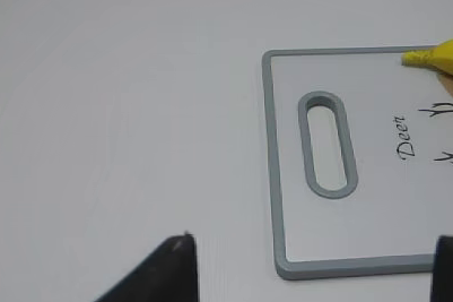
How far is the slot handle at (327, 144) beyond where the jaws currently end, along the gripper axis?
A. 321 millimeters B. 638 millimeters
A. 321 millimeters
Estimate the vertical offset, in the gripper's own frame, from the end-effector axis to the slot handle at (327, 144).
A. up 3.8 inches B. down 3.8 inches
B. down 3.8 inches
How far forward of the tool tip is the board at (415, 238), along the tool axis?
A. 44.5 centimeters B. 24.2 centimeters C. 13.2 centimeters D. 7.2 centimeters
B. 24.2 centimeters
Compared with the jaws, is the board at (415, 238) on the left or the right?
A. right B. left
A. right
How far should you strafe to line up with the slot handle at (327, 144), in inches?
Right 0.6 inches.
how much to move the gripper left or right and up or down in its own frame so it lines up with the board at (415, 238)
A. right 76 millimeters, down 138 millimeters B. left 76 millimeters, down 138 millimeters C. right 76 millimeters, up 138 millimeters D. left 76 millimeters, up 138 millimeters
A. right 76 millimeters, down 138 millimeters
